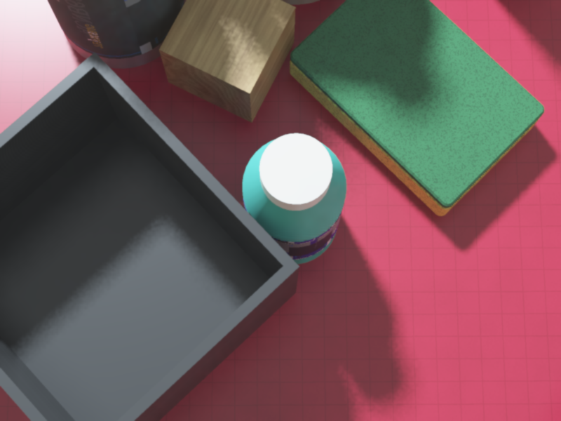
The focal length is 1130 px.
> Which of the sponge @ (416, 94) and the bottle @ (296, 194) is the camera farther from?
The sponge.
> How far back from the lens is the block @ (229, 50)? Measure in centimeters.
About 53.7 cm.
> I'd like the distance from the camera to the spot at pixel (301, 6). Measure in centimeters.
About 59.3 cm.
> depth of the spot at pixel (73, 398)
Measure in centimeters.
About 54.7 cm.
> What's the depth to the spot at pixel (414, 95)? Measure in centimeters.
About 55.6 cm.
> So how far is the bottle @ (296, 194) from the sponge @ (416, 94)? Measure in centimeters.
About 12.0 cm.
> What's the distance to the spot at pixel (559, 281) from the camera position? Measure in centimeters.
About 56.3 cm.
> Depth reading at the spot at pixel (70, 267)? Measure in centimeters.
About 56.0 cm.
